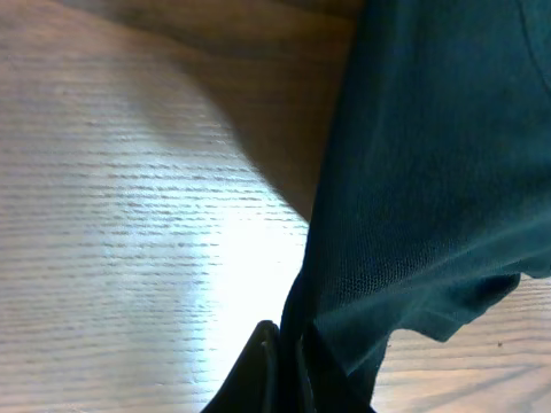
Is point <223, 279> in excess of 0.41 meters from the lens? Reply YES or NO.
NO
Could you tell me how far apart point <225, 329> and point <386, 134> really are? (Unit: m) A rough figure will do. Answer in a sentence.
The distance from point <225, 329> to point <386, 134> is 0.12 meters.
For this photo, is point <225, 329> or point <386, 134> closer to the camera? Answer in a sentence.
Between point <225, 329> and point <386, 134>, the one more in the foreground is point <386, 134>.
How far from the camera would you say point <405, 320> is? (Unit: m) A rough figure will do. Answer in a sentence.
Point <405, 320> has a depth from the camera of 0.19 meters.
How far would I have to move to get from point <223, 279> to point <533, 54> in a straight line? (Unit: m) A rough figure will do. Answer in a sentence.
From point <223, 279> to point <533, 54> it is 0.16 meters.
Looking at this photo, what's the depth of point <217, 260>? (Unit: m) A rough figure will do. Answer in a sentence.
From the lens, point <217, 260> is about 0.17 meters away.
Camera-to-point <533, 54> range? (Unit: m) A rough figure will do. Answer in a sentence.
Relative to the camera, point <533, 54> sits at a depth of 0.15 meters.
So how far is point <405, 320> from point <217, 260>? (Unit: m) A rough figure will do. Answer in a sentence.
Going straight from point <405, 320> to point <217, 260> covers 0.10 meters.
